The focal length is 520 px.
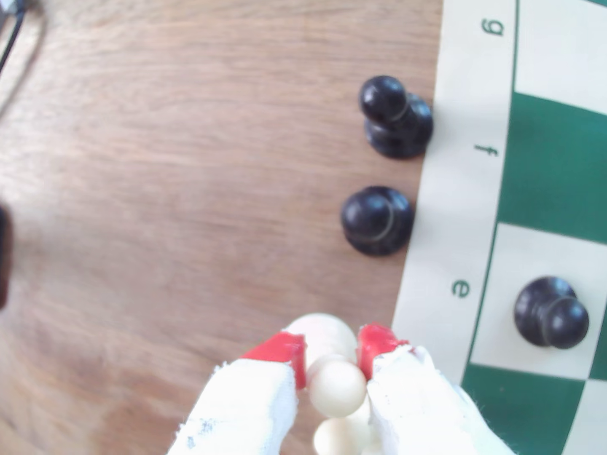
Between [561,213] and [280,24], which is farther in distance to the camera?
[280,24]

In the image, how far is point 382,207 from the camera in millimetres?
111

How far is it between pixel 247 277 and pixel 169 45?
0.266 feet

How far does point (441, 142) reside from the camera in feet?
0.44

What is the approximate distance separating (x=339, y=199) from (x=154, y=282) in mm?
62

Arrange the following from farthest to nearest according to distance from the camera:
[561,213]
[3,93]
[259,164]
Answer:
[3,93]
[259,164]
[561,213]

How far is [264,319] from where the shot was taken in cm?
14.5

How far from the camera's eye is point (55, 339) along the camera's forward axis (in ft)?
0.54

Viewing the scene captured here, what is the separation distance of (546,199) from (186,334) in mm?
111

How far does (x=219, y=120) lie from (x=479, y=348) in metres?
0.10

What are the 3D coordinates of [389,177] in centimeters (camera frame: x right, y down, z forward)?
(2.3, -1.3, 13.8)

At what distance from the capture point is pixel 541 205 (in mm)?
126

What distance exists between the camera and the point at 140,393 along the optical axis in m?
0.15

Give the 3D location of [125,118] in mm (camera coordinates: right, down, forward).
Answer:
(-59, -37, 161)

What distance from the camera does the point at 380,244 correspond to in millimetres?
131

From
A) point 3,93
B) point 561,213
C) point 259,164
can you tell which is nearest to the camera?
point 561,213

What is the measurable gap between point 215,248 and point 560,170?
0.10 meters

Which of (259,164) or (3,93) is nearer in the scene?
(259,164)

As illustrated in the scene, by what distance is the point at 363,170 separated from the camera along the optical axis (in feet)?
0.46

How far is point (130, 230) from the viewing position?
0.517ft

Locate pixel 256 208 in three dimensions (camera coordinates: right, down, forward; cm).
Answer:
(-1.3, -0.5, 14.8)

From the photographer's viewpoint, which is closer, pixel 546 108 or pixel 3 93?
pixel 546 108

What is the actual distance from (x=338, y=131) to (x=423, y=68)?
3.1 centimetres
